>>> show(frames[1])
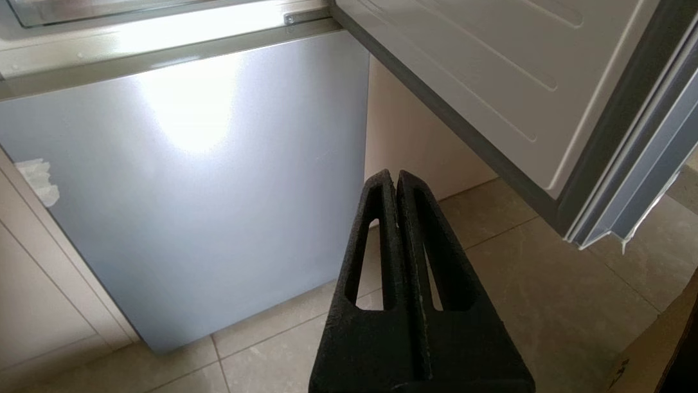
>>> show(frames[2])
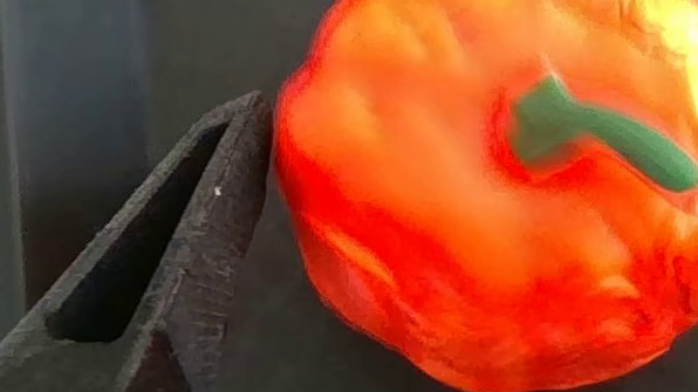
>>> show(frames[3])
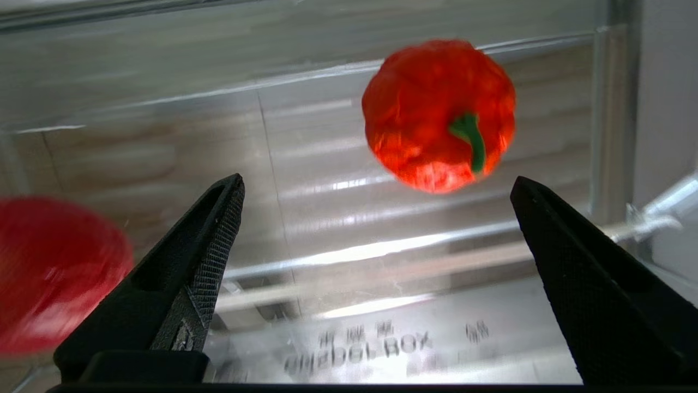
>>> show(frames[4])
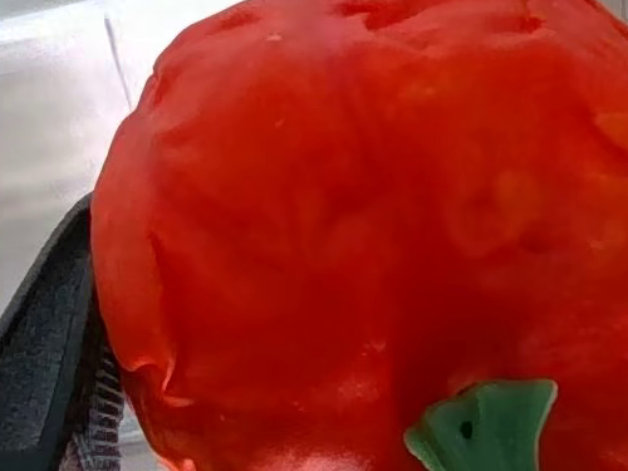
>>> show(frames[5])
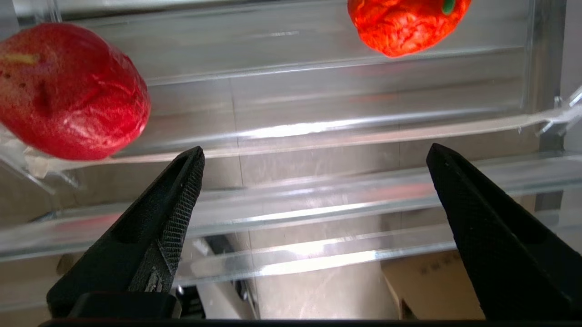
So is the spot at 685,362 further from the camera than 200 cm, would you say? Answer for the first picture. No
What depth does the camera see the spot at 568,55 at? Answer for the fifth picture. 26.1 cm
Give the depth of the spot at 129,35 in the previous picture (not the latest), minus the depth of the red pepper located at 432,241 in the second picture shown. 9.2 cm
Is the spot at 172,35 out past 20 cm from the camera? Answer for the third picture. Yes
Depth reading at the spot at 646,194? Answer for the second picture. 10.6 cm
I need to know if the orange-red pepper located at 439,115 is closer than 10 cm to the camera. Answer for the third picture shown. No
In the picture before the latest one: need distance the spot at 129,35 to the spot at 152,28 0.6 cm
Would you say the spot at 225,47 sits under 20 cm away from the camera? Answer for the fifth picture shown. No
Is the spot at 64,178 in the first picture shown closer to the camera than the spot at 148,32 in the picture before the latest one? No
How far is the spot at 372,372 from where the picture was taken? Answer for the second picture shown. 17.8 cm
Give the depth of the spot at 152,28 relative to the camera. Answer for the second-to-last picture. 20.5 cm
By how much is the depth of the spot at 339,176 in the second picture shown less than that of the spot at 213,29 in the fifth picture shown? 16.9 cm
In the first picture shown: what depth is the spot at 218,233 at 90.0 cm
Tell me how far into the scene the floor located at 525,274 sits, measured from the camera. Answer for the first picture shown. 127.3 cm
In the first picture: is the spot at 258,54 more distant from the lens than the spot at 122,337 No
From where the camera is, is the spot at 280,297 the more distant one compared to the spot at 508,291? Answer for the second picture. Yes
